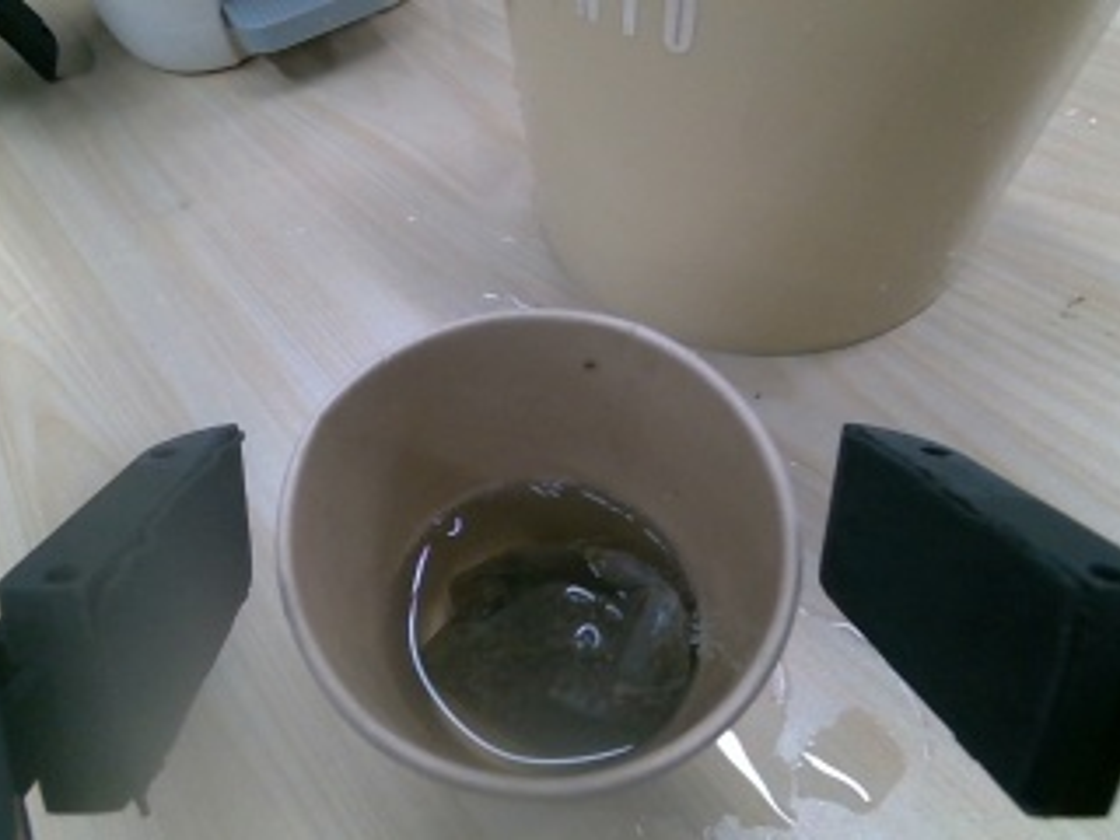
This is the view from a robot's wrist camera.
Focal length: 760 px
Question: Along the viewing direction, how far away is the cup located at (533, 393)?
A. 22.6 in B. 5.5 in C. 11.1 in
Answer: B

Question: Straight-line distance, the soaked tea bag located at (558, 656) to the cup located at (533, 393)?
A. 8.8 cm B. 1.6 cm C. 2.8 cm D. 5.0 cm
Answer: D

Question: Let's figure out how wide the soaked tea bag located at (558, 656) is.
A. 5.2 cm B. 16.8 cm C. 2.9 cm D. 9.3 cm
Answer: A

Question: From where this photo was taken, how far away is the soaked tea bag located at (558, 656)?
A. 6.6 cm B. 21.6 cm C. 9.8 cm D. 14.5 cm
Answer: D

